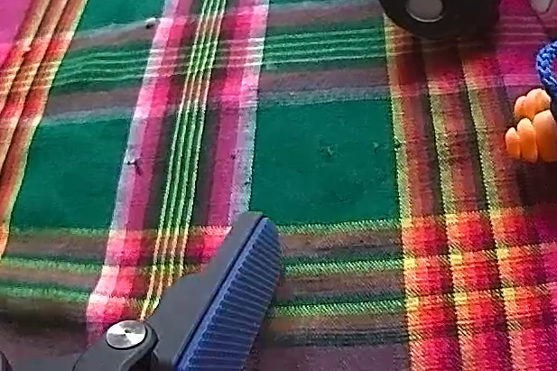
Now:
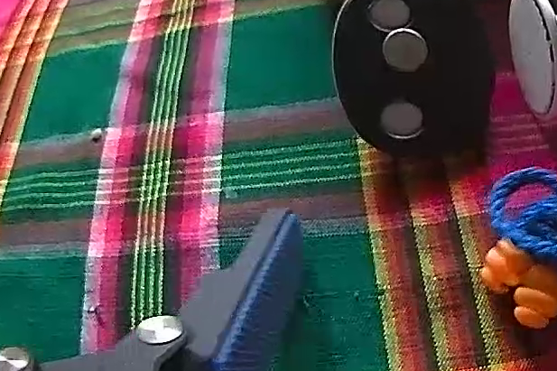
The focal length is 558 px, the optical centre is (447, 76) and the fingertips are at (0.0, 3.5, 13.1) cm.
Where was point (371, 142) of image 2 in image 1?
[398, 24]
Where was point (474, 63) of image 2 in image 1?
out of view
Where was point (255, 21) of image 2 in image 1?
out of view
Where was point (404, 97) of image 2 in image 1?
out of view
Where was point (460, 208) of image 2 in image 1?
[470, 83]
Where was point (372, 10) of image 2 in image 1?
out of view
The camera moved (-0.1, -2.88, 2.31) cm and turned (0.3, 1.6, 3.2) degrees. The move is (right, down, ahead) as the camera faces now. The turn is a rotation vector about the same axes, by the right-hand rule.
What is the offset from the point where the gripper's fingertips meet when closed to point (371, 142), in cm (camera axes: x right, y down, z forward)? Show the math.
Match in image 1: (398, 24)
Lens distortion: small
Corrected for the turn = (398, 24) rotated by (-0.3, -1.6, -3.2) degrees = (380, 30)
Disparity in y = 30 − 142 = -112 px
Pixels from centre = 30 − 76 = -46 px
Depth = (focal length × move down − pixels from centre × move ahead) ÷ disparity = (558 × (-2.88) − (-46) × 2.31) ÷ (-112) = (-1607.04 − (-106.26)) ÷ (-112) = -1500.78 ÷ (-112) = 13.4 cm
Right of the camera = (x − centre x) × depth ÷ focal length = (371 − 447) × 13.4 ÷ 558 = -1.8 cm
Down from the camera = (y − centre y) × depth ÷ focal length = (142 − 76) × 13.4 ÷ 558 = 1.6 cm
From the fingertips = (right, down, depth) − fingertips = (-1.8, 1.6, 13.4) − (0.0, 3.5, 13.1) = (-1.8, -1.9, 0.3) cm
Between the fingers? maybe
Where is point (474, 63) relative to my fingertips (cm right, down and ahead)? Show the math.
Match in image 1: out of view, so can't triangulate
Depth ≈ 13.7 cm
Right of the camera = (x − centre x) × depth ÷ focal length = (474 − 447) × 13.7 ÷ 558 = 0.7 cm
Down from the camera = (y − centre y) × depth ÷ focal length = (63 − 76) × 13.7 ÷ 558 = -0.3 cm
From the fingertips = (right, down, depth) − fingertips = (0.7, -0.3, 13.7) − (0.0, 3.5, 13.1) = (0.7, -3.8, 0.6) cm
Between the fingers? no
